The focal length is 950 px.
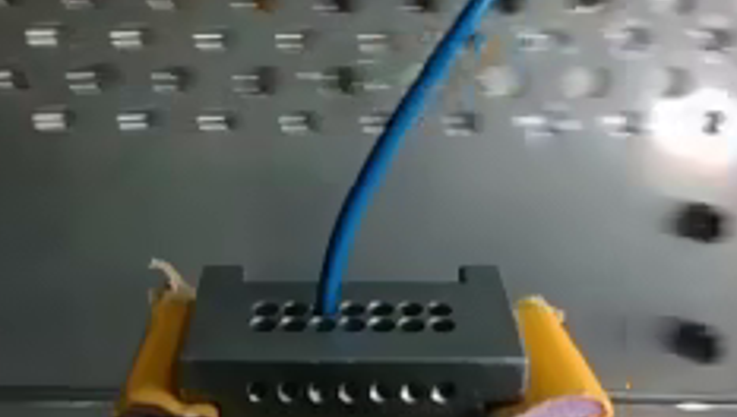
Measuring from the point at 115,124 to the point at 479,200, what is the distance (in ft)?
0.30

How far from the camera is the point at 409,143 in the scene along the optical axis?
23.4 cm

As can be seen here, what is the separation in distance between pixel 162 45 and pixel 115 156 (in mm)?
30

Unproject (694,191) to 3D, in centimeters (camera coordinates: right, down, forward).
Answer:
(8.0, -0.4, 23.8)

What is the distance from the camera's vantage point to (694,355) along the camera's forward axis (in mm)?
245

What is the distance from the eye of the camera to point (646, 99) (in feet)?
0.77

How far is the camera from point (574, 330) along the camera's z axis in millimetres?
241

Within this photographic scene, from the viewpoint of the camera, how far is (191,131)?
23.1cm

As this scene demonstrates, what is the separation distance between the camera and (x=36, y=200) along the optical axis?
232 mm

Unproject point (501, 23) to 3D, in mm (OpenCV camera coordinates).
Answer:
(32, -45, 230)

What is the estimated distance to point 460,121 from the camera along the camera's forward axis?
234 millimetres

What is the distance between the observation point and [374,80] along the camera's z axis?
0.23 metres

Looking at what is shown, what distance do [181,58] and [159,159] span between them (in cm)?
2.5

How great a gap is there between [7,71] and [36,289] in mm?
54
